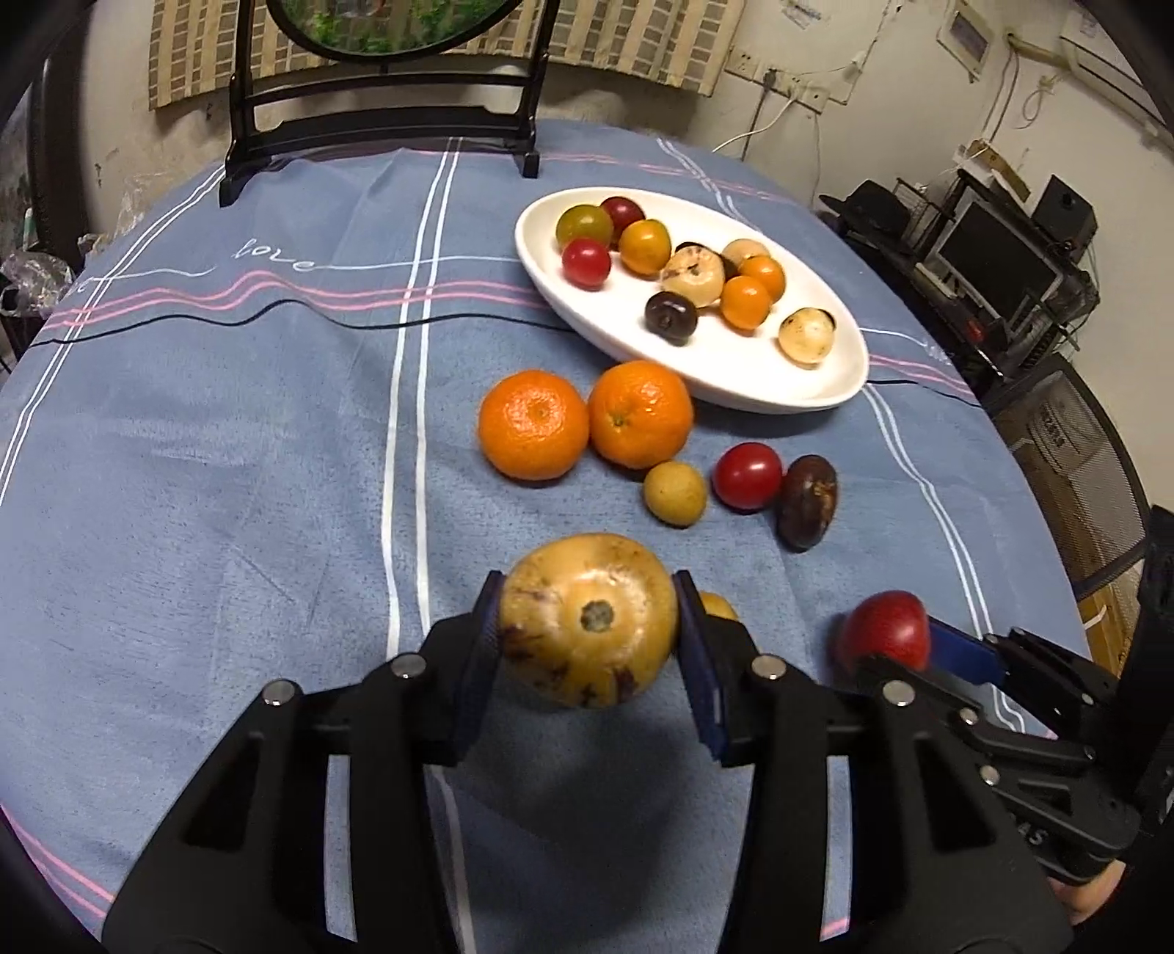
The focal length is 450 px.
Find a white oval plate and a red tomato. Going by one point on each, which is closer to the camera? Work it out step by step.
White oval plate: pixel (822, 381), depth ≈ 26.7 cm
Red tomato: pixel (749, 476), depth ≈ 18.5 cm
Depths: 18.5 < 26.7
Closer to the camera: red tomato
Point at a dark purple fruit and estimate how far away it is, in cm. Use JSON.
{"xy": [808, 502], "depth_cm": 17.4}
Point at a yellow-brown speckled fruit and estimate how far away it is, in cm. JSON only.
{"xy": [588, 621], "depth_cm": 9.8}
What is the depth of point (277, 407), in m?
0.175
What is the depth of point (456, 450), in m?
0.187
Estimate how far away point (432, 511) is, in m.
0.165
